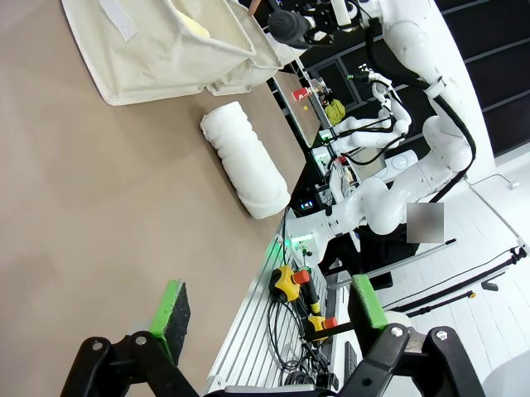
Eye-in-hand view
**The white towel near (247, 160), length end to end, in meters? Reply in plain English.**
The longest measurement of the white towel near (247, 160) is around 0.208 meters.

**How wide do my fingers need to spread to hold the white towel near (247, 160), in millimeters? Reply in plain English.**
To fit around the white towel near (247, 160), the fingers should spread 80 millimeters.

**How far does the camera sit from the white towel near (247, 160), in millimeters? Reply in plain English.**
The white towel near (247, 160) has a depth from the camera of 495 millimeters.

